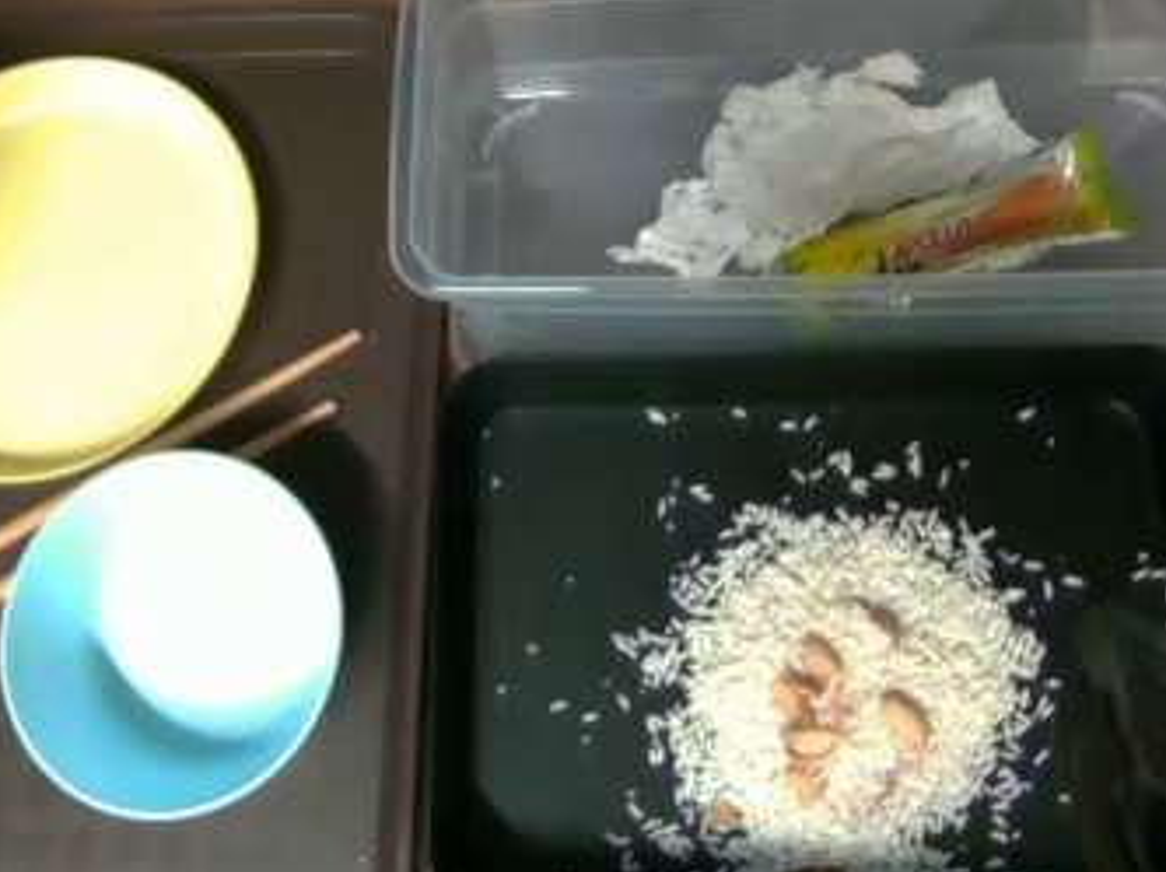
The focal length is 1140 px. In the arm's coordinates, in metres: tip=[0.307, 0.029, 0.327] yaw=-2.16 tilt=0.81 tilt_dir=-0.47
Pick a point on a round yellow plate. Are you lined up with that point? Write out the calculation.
Round yellow plate: pixel (40, 285)
Spot straight below the gripper: (602, 720)
Error right in the picture ≈ -0.234 m
Error up in the picture ≈ 0.171 m
Picture right, in the arm's axes = (cos(yaw), sin(yaw)) = (cos(-2.16), sin(-2.16)) = (-0.556, -0.831)
Picture up, in the arm's axes = (-sin(yaw), cos(yaw)) = (0.831, -0.556)
Move = error right * picture right + error up * picture up = -0.234 * (-0.556, -0.831) + 0.171 * (0.831, -0.556) = (0.272, 0.099) m
Target = tip + move = (0.307, 0.029) + (0.272, 0.099) = (0.579, 0.128) m
Distance to move = sqrt(0.272^2 + 0.099^2) = 0.289 m
Lined up (within 0.02 m)? 0.289 >= 0.02, so no
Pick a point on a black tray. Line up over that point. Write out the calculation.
Black tray: pixel (558, 551)
Spot straight below the gripper: (602, 720)
Error right in the picture ≈ -0.015 m
Error up in the picture ≈ 0.059 m
Picture right, in the arm's axes = (cos(yaw), sin(yaw)) = (cos(-2.16), sin(-2.16)) = (-0.556, -0.831)
Picture up, in the arm's axes = (-sin(yaw), cos(yaw)) = (0.831, -0.556)
Move = error right * picture right + error up * picture up = -0.015 * (-0.556, -0.831) + 0.059 * (0.831, -0.556) = (0.057, -0.020) m
Target = tip + move = (0.307, 0.029) + (0.057, -0.020) = (0.364, 0.009) m
Distance to move = sqrt(0.057^2 + (-0.020)^2) = 0.060 m
Already lined up (within 0.02 m)? 0.060 >= 0.02, so no
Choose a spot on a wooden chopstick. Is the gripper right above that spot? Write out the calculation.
Wooden chopstick: pixel (295, 425)
Spot straight below the gripper: (602, 720)
Error right in the picture ≈ -0.118 m
Error up in the picture ≈ 0.108 m
Picture right, in the arm's axes = (cos(yaw), sin(yaw)) = (cos(-2.16), sin(-2.16)) = (-0.556, -0.831)
Picture up, in the arm's axes = (-sin(yaw), cos(yaw)) = (0.831, -0.556)
Move = error right * picture right + error up * picture up = -0.118 * (-0.556, -0.831) + 0.108 * (0.831, -0.556) = (0.155, 0.038) m
Target = tip + move = (0.307, 0.029) + (0.155, 0.038) = (0.462, 0.067) m
Distance to move = sqrt(0.155^2 + 0.038^2) = 0.160 m
Lined up (within 0.02 m)? 0.160 >= 0.02, so no
